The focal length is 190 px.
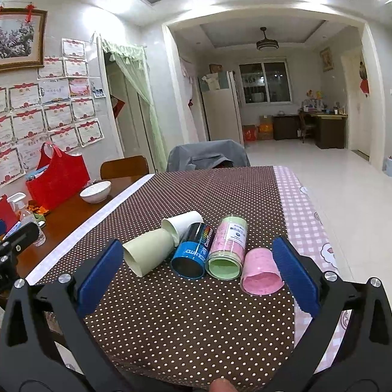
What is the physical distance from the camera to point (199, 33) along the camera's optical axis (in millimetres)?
2527

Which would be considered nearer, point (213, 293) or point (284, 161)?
point (213, 293)

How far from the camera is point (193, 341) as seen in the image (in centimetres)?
22.1

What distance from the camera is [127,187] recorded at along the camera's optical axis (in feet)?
2.92

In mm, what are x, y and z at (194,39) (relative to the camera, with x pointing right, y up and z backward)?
(-38, 3130, -2749)

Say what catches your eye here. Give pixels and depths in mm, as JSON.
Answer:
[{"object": "dotted tablecloth", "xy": [185, 325], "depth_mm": 248}, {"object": "green cup", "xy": [148, 253], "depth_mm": 349}, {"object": "white cup", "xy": [182, 222], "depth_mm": 428}]

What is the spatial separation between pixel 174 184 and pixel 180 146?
1.493ft

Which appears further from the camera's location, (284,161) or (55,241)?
(284,161)

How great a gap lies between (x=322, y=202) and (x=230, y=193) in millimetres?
1577

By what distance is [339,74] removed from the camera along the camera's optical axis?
7.715 ft

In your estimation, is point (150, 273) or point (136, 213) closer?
point (150, 273)

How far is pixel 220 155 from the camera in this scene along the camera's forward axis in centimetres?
109.4

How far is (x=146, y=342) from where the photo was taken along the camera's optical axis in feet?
0.73

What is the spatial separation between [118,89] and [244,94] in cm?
353.6

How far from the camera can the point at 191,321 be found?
0.836 feet

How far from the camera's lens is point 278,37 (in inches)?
109.22

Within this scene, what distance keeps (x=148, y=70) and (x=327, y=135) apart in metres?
3.50

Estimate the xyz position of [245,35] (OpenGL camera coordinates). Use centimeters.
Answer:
(108.9, 351.6, -286.9)
